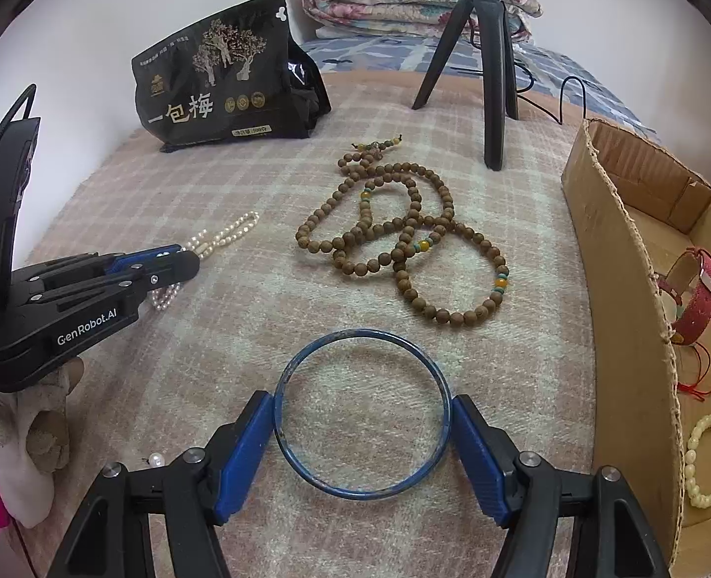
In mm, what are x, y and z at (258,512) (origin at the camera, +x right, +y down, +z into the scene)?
(-41, 91, 96)

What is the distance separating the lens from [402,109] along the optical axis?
0.281 metres

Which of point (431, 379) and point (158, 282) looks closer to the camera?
point (431, 379)

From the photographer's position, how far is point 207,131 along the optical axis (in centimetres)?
27.6

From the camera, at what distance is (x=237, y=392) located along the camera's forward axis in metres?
0.128

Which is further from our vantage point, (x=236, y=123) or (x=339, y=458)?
(x=236, y=123)

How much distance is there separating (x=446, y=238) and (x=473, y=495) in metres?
0.132

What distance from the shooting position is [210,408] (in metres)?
0.124

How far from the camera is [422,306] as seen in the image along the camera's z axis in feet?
0.454

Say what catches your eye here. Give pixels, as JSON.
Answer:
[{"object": "blue bangle", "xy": [362, 415]}, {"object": "cardboard box", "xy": [624, 318]}, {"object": "pale bead bracelet", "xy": [708, 459]}]

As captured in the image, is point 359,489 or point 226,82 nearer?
point 359,489

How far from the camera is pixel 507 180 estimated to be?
0.200 metres

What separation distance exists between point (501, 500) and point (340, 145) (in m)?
0.259

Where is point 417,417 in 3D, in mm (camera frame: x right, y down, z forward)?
(25, 51, 114)

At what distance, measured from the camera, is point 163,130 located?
0.937 ft

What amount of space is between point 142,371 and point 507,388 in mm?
190

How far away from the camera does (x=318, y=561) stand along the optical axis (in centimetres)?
8.3

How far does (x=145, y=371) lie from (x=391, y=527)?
15.0cm
